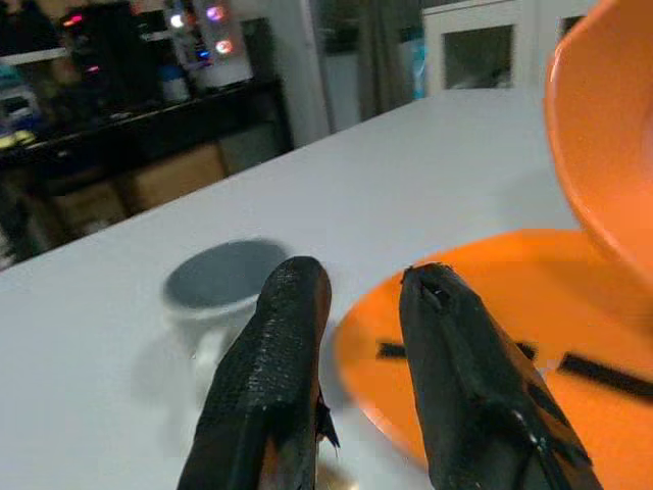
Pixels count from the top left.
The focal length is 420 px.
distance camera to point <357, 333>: 27 centimeters
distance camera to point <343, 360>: 25 centimeters
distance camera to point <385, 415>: 21 centimeters
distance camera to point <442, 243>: 38 centimeters
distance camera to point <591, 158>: 20 centimeters
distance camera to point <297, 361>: 6 centimeters
